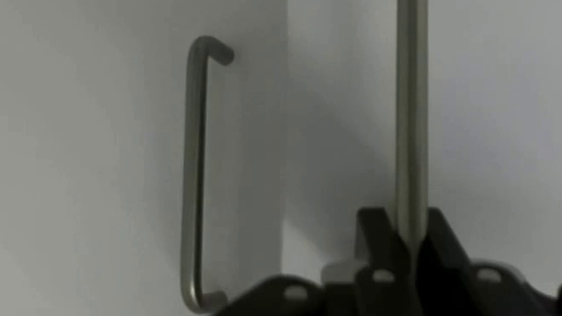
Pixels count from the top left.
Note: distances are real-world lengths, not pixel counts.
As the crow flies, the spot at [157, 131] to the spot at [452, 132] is 0.13 metres.
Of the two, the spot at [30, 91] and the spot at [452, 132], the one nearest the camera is the spot at [452, 132].
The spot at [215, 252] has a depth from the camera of 0.26 metres.
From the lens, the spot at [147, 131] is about 0.28 metres away.
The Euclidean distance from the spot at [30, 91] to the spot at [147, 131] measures 0.07 metres.
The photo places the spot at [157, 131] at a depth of 0.28 metres.
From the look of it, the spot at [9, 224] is 0.30 metres from the camera.
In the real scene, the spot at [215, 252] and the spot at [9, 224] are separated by 0.11 metres, point to point.
